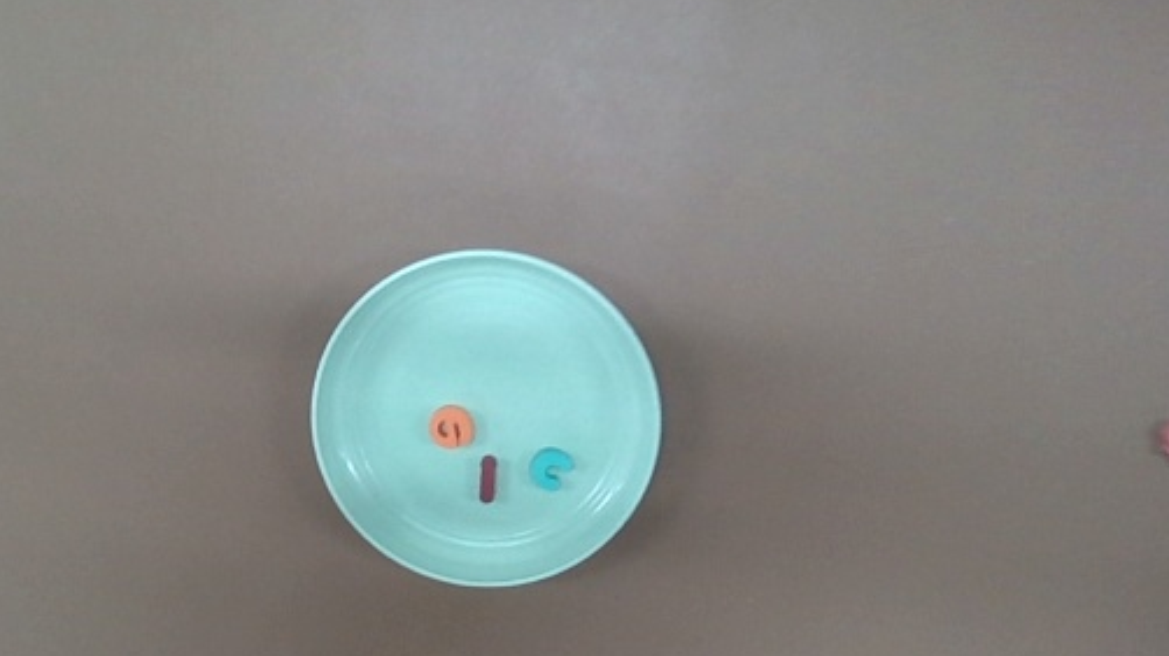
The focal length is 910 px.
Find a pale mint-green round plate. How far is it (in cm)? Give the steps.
Position in the image: (499, 336)
Edges: (313, 418), (660, 418)
Size in pixels = 660 - 313 = 347 px
Actual size ~ 19.7 cm
Depth = focal length * actual size / size in pixels = 910 * 19.7 / 347 = 51.7 cm
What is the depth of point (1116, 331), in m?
0.494
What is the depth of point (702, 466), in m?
0.535
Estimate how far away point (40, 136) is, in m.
0.507
